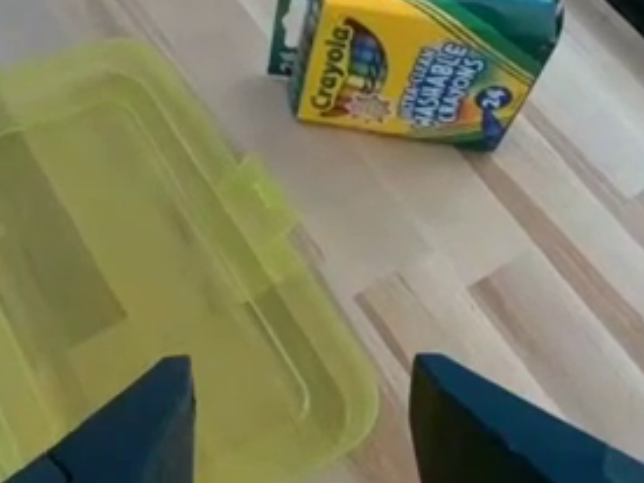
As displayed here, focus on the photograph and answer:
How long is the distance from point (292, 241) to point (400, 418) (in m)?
0.090

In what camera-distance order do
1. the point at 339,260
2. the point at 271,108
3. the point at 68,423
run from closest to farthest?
the point at 68,423 → the point at 339,260 → the point at 271,108

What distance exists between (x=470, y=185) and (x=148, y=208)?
0.503ft

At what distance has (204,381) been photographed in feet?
0.995

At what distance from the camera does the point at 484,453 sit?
82mm

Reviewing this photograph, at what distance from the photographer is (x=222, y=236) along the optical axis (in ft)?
1.099

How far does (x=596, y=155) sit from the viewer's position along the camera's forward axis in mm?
393

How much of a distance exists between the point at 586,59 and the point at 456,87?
0.387ft

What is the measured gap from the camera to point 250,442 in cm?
29.5

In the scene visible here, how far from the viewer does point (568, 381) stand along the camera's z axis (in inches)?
13.15

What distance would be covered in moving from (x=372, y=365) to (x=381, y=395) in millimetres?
13

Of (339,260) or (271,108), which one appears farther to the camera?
(271,108)

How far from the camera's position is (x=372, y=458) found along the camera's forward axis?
301 millimetres

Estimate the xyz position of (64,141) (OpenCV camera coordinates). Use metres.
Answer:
(-0.120, -0.047, 0.342)

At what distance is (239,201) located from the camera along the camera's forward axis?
344 mm

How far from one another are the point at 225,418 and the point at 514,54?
0.193 m

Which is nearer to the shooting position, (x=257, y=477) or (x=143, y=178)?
(x=257, y=477)

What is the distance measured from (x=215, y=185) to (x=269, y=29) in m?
0.101

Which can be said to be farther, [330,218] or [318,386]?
[330,218]

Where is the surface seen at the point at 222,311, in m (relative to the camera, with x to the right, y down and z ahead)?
(-0.043, 0.030, 0.319)

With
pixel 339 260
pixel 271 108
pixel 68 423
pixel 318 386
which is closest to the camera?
pixel 68 423

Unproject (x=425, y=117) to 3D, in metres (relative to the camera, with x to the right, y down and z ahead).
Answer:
(0.047, -0.057, 0.360)

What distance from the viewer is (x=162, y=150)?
35.0 cm
